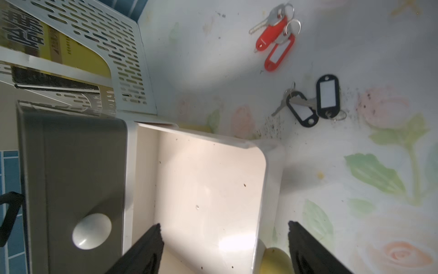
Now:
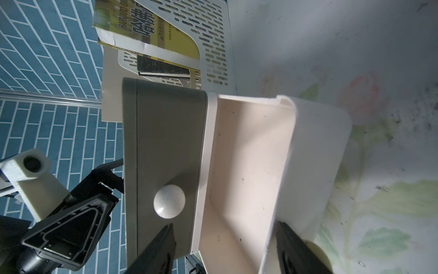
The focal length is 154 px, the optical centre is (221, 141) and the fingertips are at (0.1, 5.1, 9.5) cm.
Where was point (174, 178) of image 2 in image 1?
[96, 207]
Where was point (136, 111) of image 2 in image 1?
[45, 148]
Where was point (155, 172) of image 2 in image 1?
[72, 205]
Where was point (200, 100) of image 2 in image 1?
[120, 130]
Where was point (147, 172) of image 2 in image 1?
[62, 207]
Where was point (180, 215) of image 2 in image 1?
[106, 241]
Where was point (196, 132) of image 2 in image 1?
[119, 158]
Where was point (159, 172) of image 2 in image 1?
[77, 204]
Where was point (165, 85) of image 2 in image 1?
[78, 119]
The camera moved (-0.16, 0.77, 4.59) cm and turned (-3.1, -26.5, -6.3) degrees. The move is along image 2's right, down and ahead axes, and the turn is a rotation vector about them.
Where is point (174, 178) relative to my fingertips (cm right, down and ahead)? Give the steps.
In image 1: (96, 207)
Lens distortion: small
Corrected for the turn = (96, 207) rotated by (3.1, 26.5, 6.3) degrees = (183, 177)
Disparity in x = 183 - 174 = 9 px, too small to triangulate
Depth ≈ 15.8 cm
Right of the camera ≈ -4.8 cm
Down from the camera ≈ 3.5 cm
From the fingertips = (right, down, depth) - fingertips = (-4.8, 3.5, 15.8) - (0.1, 5.1, 9.5) = (-4.9, -1.6, 6.3) cm
Between the fingers? no
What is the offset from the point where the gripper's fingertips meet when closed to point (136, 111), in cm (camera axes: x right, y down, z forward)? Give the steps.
In image 1: (45, 148)
Lens distortion: small
Corrected for the turn = (45, 148) rotated by (3.1, 26.5, 6.3) degrees = (158, 128)
Disparity in x = 158 - 136 = 22 px
Pixels from centre = 158 - 221 = -63 px
Depth = (focal length × move right - pixels from centre × move ahead) / disparity = (154 × (-0.16) - (-63) × 4.59) / 22 = (-24.64 - (-289.17)) / 22 = 264.53 / 22 = 12.0 cm
Right of the camera ≈ -6.7 cm
Down from the camera ≈ -2.2 cm
From the fingertips = (right, down, depth) - fingertips = (-6.7, -2.2, 12.0) - (0.1, 5.1, 9.5) = (-6.8, -7.3, 2.5) cm
Between the fingers? no
